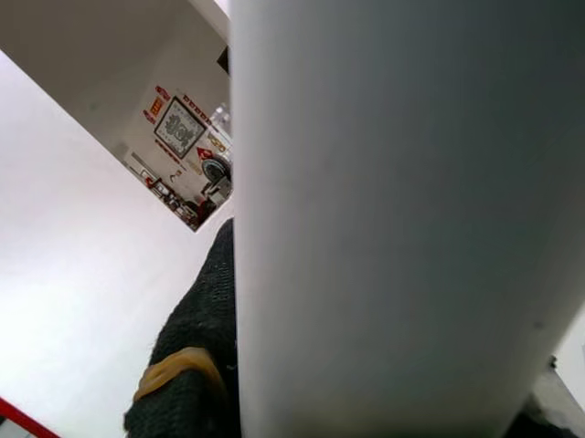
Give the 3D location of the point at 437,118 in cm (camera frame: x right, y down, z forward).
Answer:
(1.9, -1.2, 4.7)

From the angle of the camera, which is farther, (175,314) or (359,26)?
(175,314)

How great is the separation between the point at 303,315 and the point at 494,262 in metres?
0.03

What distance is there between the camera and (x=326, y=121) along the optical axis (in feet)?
0.17

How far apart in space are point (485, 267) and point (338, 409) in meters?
0.04

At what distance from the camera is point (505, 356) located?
0.06 metres

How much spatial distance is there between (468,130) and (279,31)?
28mm

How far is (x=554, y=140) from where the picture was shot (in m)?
0.05

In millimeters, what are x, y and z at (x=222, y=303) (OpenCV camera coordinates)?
(-13, 17, 70)

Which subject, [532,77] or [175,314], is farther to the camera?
[175,314]

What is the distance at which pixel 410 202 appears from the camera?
0.167ft

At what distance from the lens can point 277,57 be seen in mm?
50

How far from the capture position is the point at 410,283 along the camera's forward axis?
56mm

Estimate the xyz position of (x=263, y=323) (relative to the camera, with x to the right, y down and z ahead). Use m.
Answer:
(-0.005, 0.019, 0.064)

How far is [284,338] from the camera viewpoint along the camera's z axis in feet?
0.21

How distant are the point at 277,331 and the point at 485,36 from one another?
0.05 meters

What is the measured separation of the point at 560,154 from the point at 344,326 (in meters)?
0.04

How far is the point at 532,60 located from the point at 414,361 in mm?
47

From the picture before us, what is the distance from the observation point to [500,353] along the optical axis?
0.203 feet

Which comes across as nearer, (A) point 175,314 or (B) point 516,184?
(B) point 516,184

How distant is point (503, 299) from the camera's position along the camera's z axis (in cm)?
5.6
